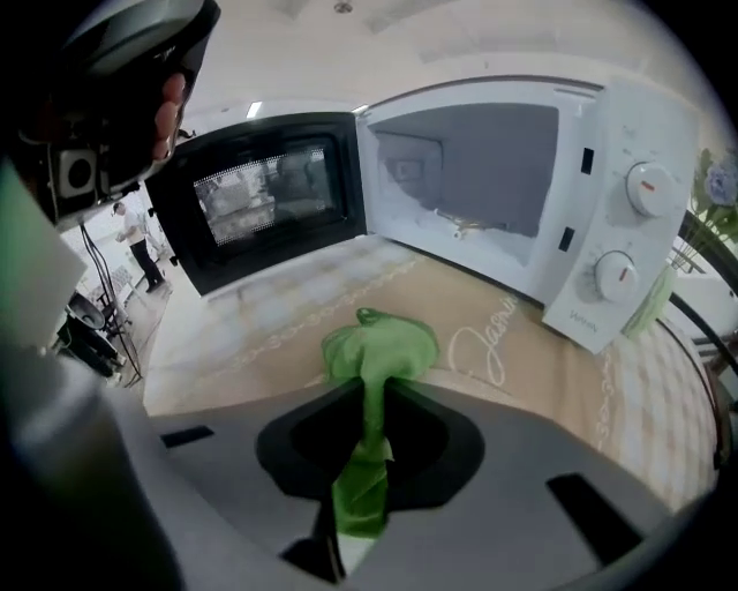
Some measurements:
Looking through the camera, the tan runner at (519, 345) is about 14.6 centimetres away.
Point (349, 253) lies at roughly 32.9 centimetres from the camera.
The distance from the camera to point (215, 244) is 22.1 centimetres.
From the lens, point (315, 294) is about 23.7 centimetres away.
Out of point (522, 313) and point (324, 244), the one further from the camera is point (324, 244).
From the lens, point (306, 380) is about 14.0 centimetres away.
